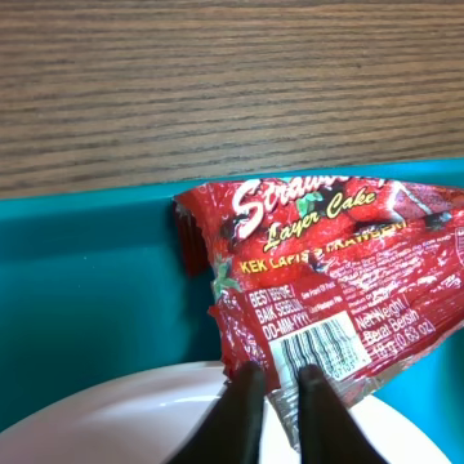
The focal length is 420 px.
With respect to the gripper tips, the lateral displacement of the red snack wrapper at (365, 263) is 26 mm right.
The distance between the camera and the red snack wrapper at (365, 263) comes out to 126 mm.
